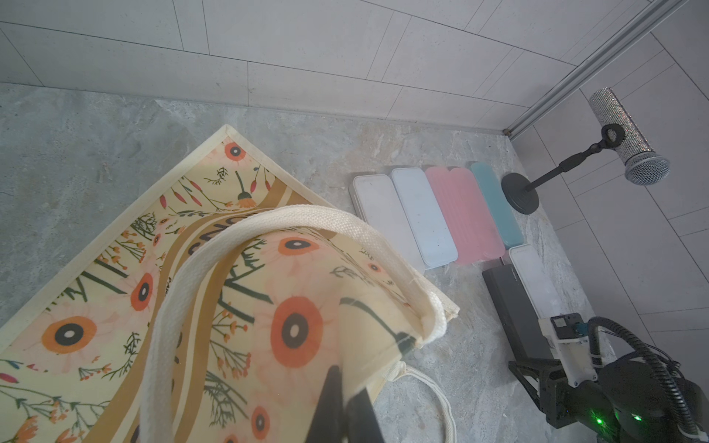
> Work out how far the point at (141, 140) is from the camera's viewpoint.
38.7 centimeters
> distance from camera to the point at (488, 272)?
51.6 centimeters
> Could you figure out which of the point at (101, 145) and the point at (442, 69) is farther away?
the point at (442, 69)
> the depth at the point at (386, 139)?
57.1 centimeters
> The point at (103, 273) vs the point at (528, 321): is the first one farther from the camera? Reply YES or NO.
NO
